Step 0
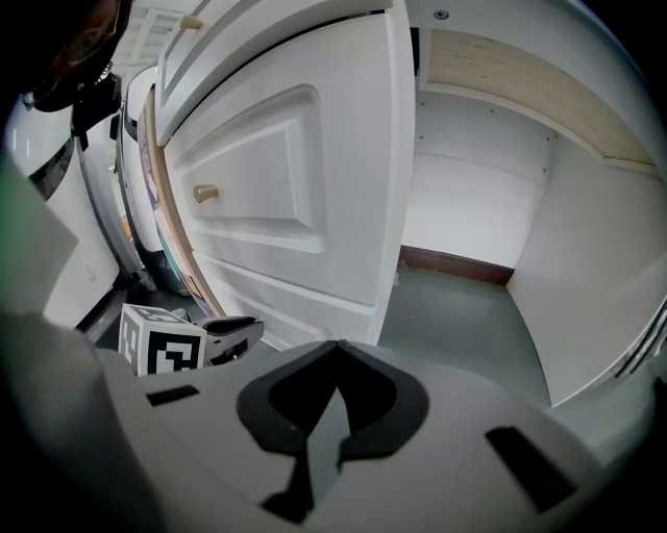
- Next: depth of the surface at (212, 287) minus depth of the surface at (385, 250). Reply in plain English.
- Approximately 8.0 in.
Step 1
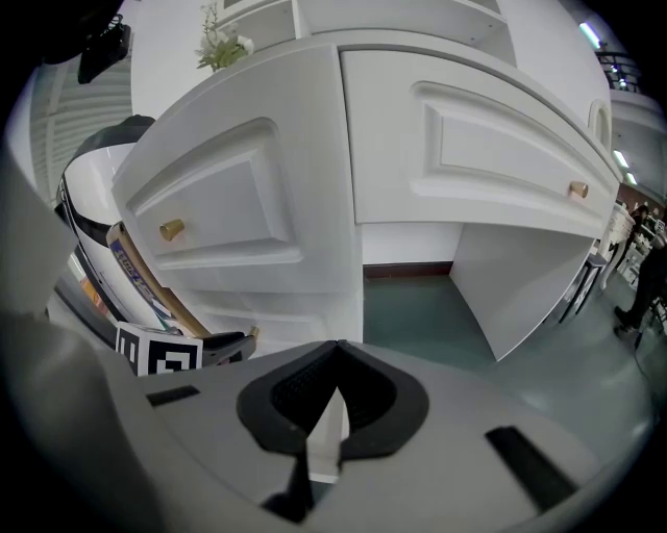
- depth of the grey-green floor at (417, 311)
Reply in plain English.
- I'd estimate 28.6 in.
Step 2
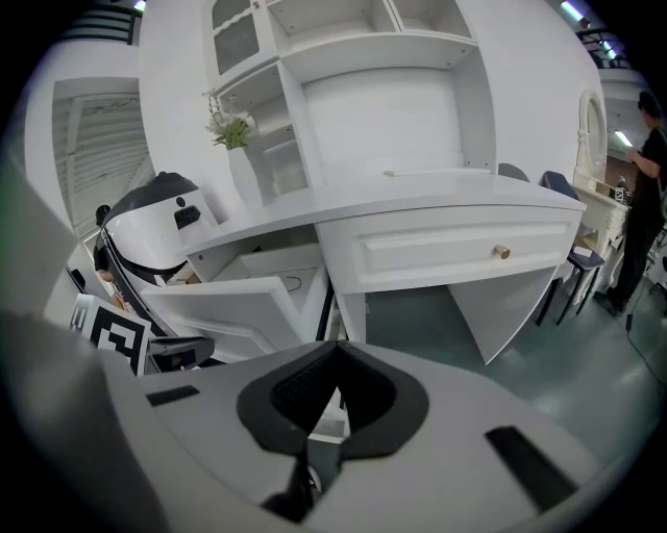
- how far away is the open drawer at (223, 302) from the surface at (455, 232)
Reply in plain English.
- About 12.1 in apart.
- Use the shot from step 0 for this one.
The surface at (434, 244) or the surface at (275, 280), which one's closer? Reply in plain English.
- That would be the surface at (275, 280).
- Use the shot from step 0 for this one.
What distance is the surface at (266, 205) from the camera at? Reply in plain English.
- Depth: 5.1 in.
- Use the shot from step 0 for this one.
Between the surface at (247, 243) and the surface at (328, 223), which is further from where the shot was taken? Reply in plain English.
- The surface at (247, 243) is farther.
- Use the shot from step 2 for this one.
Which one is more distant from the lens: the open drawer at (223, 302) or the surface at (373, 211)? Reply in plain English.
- The surface at (373, 211) is further away.
